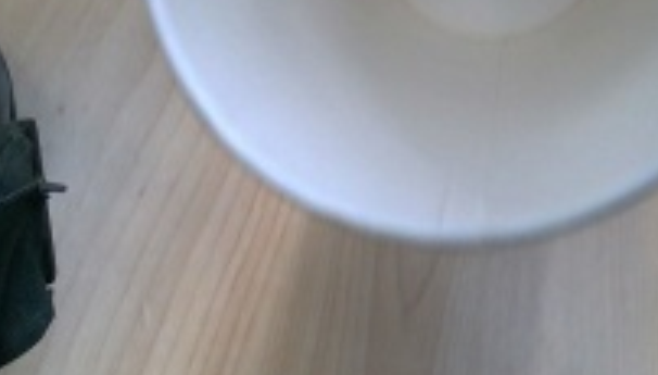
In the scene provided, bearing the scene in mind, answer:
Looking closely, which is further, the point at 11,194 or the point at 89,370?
the point at 89,370

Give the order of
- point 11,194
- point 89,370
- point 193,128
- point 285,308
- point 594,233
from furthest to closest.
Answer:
point 594,233, point 193,128, point 285,308, point 89,370, point 11,194

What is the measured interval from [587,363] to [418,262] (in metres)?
0.066

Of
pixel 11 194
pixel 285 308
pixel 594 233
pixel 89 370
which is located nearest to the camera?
pixel 11 194

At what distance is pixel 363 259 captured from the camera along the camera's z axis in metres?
0.240

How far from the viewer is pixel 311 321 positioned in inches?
8.85

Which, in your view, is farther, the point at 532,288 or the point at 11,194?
the point at 532,288

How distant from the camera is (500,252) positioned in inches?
10.04

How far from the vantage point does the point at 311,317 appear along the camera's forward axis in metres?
0.225

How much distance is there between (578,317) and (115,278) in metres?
0.156

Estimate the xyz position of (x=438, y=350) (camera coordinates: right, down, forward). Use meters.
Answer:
(0.035, 0.052, 0.231)

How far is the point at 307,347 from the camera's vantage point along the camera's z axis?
220mm

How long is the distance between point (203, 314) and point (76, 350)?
0.037 meters

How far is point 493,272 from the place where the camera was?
250 millimetres

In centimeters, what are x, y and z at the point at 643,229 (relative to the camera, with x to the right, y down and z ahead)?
(12.2, 1.6, 27.7)

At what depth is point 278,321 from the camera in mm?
222

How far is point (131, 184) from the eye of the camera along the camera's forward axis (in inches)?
9.09

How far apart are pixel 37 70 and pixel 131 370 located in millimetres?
109

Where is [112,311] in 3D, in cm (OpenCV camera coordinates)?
(-6.4, 3.6, 21.0)

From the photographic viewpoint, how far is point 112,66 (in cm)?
25.0

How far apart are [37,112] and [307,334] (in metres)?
0.116

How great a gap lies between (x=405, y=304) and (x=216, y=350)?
0.063 m
